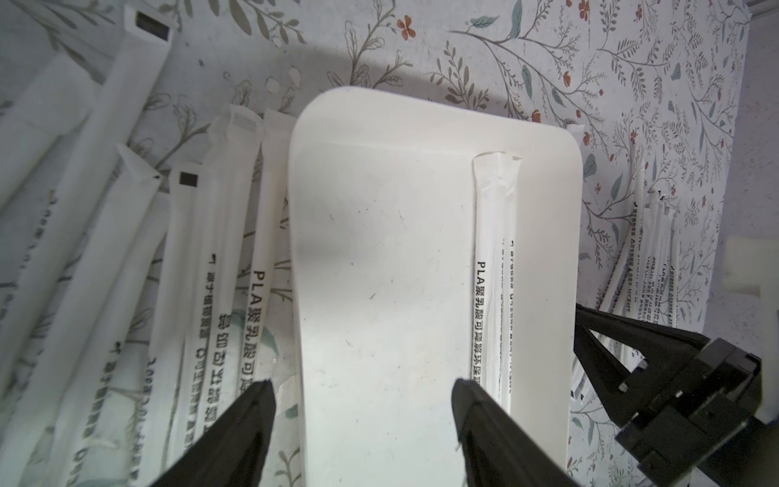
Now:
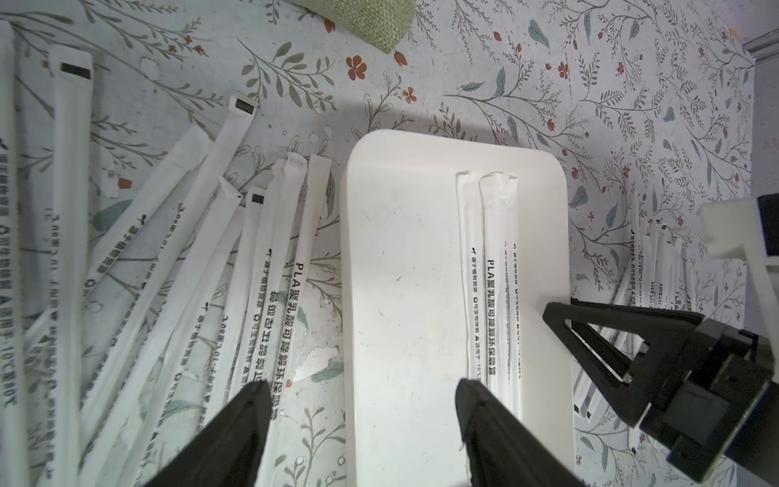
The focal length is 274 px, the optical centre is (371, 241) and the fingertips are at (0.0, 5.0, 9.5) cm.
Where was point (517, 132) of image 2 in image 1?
[531, 86]
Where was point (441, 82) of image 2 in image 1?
[447, 12]
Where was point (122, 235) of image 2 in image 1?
out of view
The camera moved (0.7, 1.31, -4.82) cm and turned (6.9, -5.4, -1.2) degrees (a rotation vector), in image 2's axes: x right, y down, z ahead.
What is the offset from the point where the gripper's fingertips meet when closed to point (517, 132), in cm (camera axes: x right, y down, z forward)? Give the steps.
In image 1: (531, 86)
Lens distortion: small
With the camera's turn undone = (531, 86) rotated by (-6.9, 5.4, 1.2) degrees = (560, 123)
Shift in x = 560 - 517 = 43 px
Pixels from centre = 560 - 371 = 189 px
Depth = (focal length · move right - pixels from centre · move ahead) / shift = (274 · 0.7 - 189 · (-4.82)) / 43 = (191.8 - (-910.98)) / 43 = 1102.78 / 43 = 25.6 cm
Right of the camera ≈ 13.7 cm
Down from the camera ≈ -9.6 cm
Offset = (right, down, depth) - fingertips = (13.7, -9.6, 25.6) - (0.0, 5.0, 9.5) = (13.7, -14.6, 16.1) cm
If I closed now, would that point be between the fingertips? no
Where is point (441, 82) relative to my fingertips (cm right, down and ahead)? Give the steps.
In image 1: (447, 12)
Lens distortion: small
With the camera's turn undone = (447, 12) rotated by (-6.9, 5.4, 1.2) degrees = (472, 59)
Shift in x = 472 - 441 = 31 px
Pixels from centre = 472 - 371 = 101 px
Depth = (focal length · move right - pixels from centre · move ahead) / shift = (274 · 0.7 - 101 · (-4.82)) / 31 = (191.8 - (-486.82)) / 31 = 678.62 / 31 = 21.9 cm
Right of the camera ≈ 5.7 cm
Down from the camera ≈ -12.0 cm
Offset = (right, down, depth) - fingertips = (5.7, -12.0, 21.9) - (0.0, 5.0, 9.5) = (5.7, -17.0, 12.4) cm
If I closed now, would that point be between the fingertips? no
